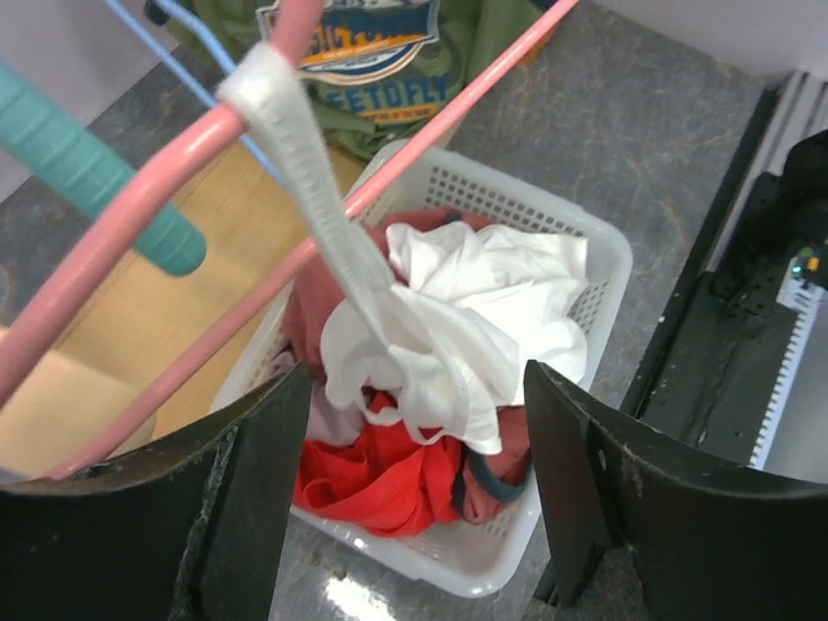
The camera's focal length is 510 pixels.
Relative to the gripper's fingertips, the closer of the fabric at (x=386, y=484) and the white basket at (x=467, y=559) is the fabric.
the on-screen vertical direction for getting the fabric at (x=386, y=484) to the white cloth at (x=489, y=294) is up
